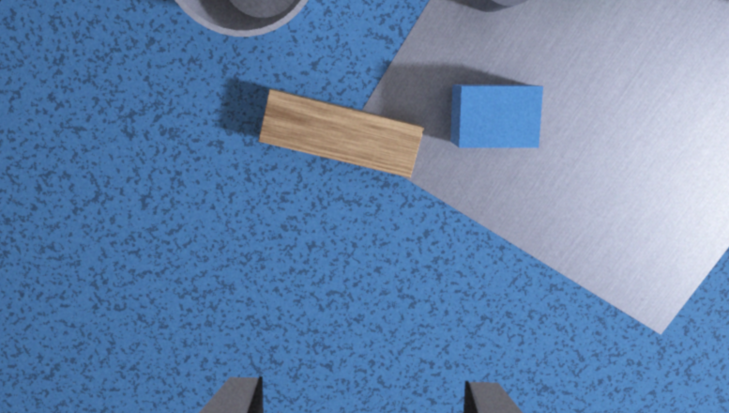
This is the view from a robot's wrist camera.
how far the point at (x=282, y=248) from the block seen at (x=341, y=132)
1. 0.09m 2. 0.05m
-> 1. 0.09m
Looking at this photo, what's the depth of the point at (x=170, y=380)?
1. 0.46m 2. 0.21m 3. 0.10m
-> 1. 0.46m
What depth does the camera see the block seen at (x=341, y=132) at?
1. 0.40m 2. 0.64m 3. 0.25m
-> 1. 0.40m
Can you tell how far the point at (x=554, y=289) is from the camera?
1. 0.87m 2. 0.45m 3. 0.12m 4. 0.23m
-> 2. 0.45m
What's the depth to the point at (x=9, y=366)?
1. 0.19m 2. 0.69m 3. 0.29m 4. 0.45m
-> 4. 0.45m
